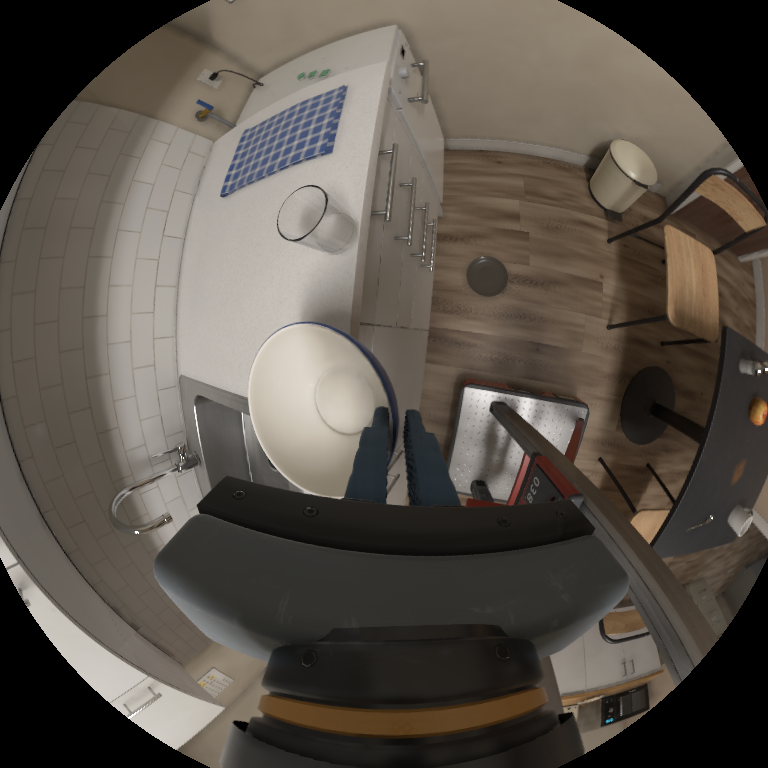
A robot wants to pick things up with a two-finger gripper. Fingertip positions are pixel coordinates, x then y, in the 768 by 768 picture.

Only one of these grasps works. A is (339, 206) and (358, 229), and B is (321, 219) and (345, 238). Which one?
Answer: B

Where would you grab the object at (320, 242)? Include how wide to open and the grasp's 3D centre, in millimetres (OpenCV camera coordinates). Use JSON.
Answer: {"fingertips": [[311, 254], [346, 200]], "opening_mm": 84, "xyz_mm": [-69, -197, 272]}

